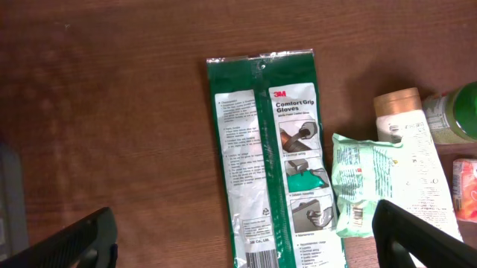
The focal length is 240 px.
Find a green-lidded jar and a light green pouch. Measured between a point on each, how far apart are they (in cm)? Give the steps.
Green-lidded jar: at (449, 108), depth ≈ 26.8 cm
Light green pouch: at (370, 163), depth ≈ 28.0 cm
Difference across the image ≈ 10.5 cm
Depth difference = 28.0 − 26.8 = 1.2 cm
Straight-line distance = √(difference across the image² + depth difference²) = √(10.5² + 1.2²) = 10.6 cm
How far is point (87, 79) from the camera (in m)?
0.322
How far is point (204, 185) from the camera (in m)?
0.310
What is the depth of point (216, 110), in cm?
31.2
